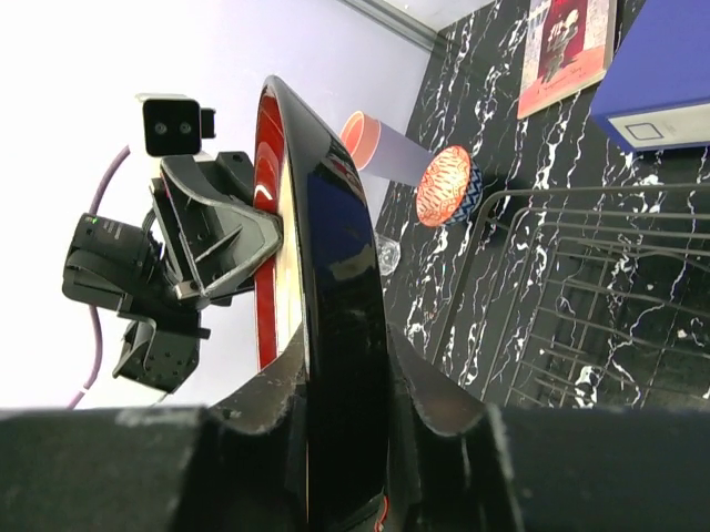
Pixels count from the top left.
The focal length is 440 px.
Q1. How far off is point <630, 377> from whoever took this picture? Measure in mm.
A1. 377

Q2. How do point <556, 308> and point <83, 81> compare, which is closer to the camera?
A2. point <556, 308>

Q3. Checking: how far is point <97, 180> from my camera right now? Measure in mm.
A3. 695

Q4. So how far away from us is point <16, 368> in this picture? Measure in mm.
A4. 700

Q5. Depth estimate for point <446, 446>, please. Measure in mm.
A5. 42

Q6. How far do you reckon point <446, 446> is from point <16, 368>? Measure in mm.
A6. 881

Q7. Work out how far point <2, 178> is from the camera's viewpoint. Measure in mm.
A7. 647

